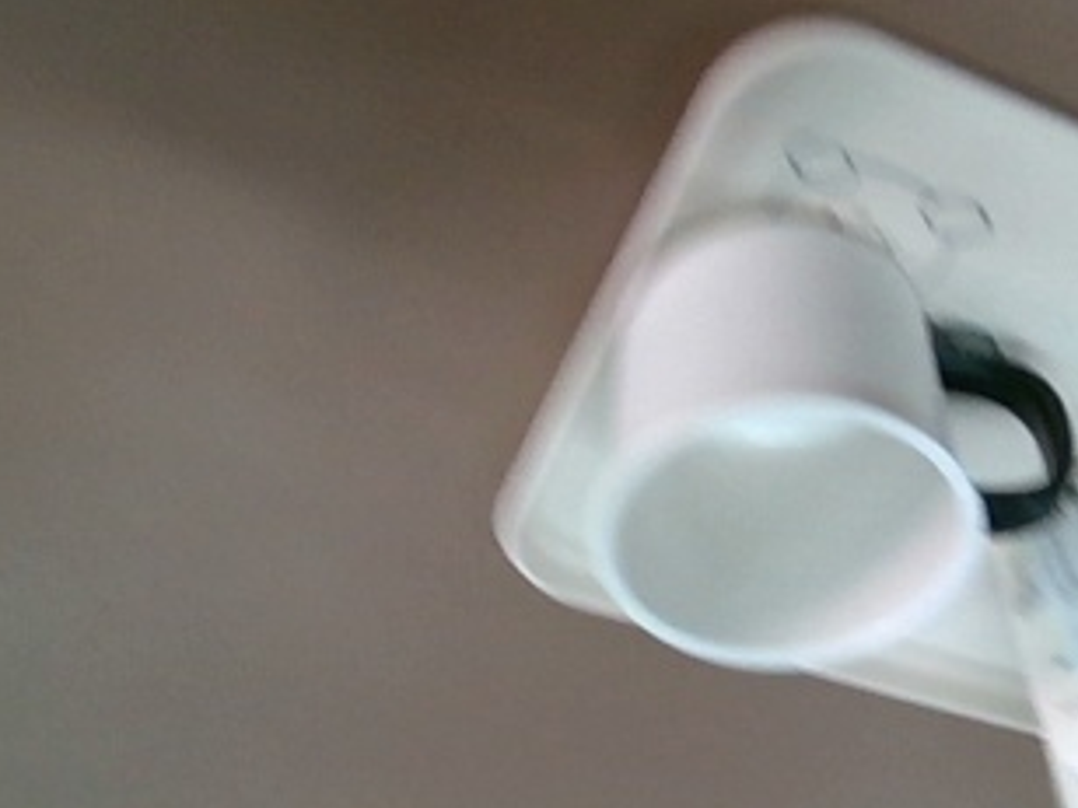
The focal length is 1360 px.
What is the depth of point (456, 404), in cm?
41.2
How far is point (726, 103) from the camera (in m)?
0.34
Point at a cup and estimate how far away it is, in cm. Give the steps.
Position in the image: (785, 508)
Opposite edges: (625, 326), (953, 594)
Apparent span = sqrt((953 - 625)^2 + (594 - 326)^2) = 424 px
True span: about 11.4 cm
Depth = focal length * true span / apparent span = 1360 * 11.4 / 424 = 36.6 cm
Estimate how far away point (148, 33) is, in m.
0.33
